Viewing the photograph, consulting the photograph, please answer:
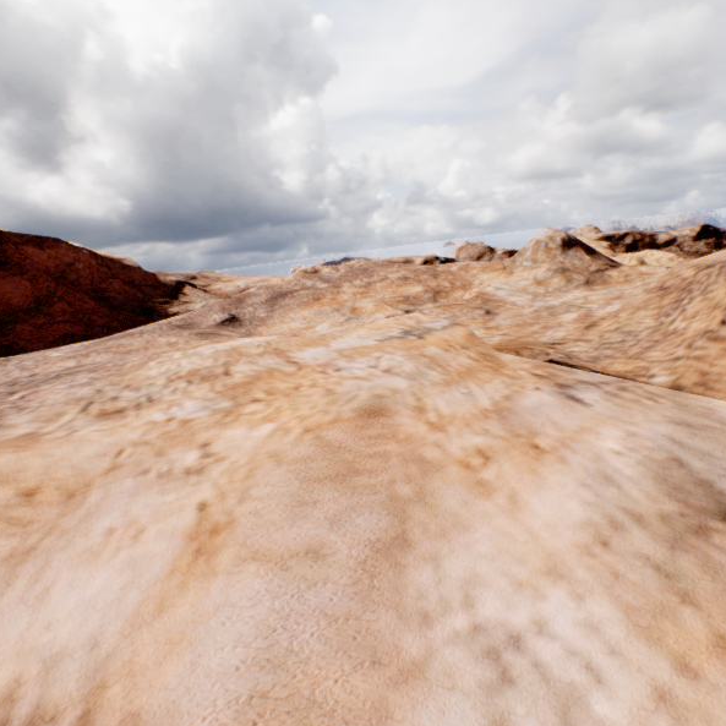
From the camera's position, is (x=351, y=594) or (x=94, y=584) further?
(x=94, y=584)

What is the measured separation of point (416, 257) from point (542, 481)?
3116 centimetres

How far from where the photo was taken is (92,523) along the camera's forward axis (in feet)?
10.4

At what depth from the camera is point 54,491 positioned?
144 inches

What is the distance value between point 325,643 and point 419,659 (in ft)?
1.67

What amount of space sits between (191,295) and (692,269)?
3471 centimetres

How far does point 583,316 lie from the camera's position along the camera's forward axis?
930cm

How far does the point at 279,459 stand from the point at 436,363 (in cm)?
310

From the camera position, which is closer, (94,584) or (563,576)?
(563,576)

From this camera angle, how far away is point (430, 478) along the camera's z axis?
339cm

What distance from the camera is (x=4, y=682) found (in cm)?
210

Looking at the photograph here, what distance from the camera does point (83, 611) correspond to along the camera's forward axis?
243cm

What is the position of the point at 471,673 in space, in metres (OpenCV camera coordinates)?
(0.54, 1.54, 1.93)

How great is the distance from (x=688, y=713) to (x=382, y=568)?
5.16 feet

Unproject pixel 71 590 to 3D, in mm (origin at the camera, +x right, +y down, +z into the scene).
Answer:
(-1914, 1497, 2576)

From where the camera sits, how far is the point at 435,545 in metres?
2.71

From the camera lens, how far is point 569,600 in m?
2.22

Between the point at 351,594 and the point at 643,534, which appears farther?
the point at 643,534

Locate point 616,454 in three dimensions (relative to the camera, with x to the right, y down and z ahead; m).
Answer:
(2.22, 0.81, 3.41)

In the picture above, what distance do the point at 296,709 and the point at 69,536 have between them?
233cm

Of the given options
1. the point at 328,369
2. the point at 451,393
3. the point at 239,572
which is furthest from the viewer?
the point at 328,369

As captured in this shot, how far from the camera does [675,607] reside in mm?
2106

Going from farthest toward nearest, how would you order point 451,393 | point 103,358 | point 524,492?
point 103,358 > point 451,393 > point 524,492
